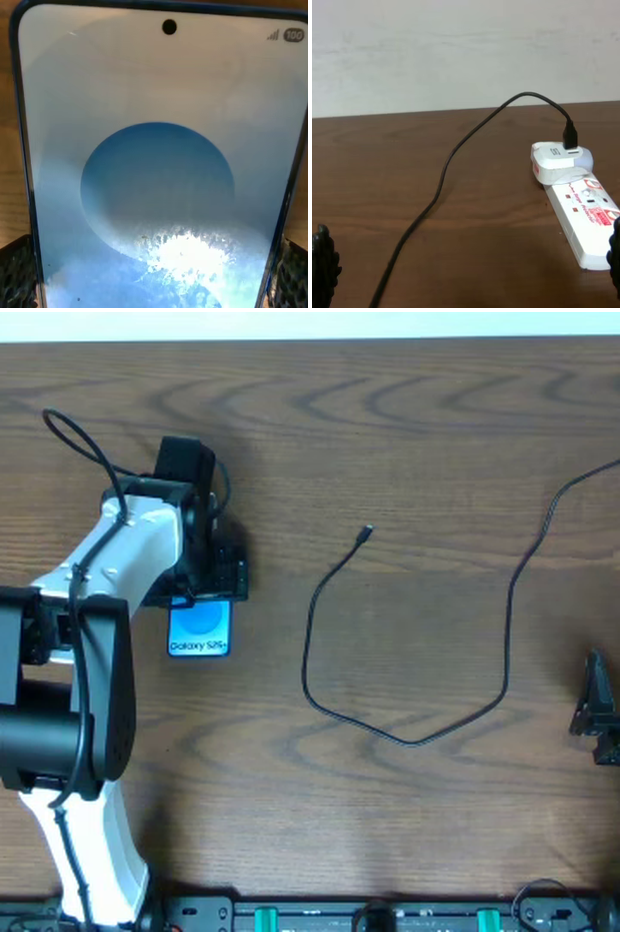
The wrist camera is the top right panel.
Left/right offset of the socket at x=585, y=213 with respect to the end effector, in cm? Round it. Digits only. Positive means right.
13

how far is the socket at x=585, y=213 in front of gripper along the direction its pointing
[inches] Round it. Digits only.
7

